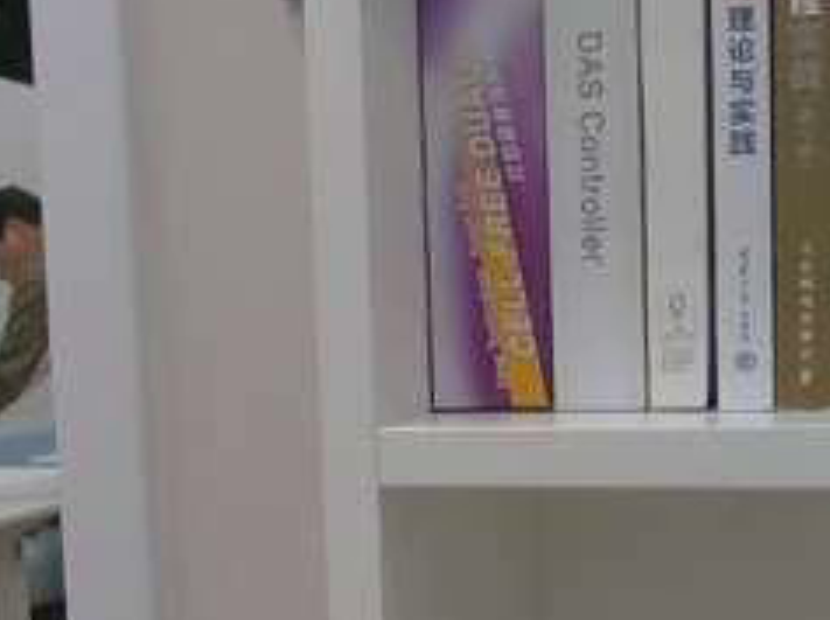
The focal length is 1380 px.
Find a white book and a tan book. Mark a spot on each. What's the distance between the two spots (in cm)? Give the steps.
White book: pixel (593, 145), depth ≈ 44.9 cm
Tan book: pixel (807, 22), depth ≈ 42.0 cm
Offset in the image plane ≈ 6.9 cm
Depth offset = 44.9 - 42.0 = 2.9 cm
Straight-line distance = sqrt(offset in the image plane^2 + depth offset^2) = sqrt(6.9^2 + 2.9^2) = 7.5 cm
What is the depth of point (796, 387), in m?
0.434
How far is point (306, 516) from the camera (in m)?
0.706
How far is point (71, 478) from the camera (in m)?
0.735
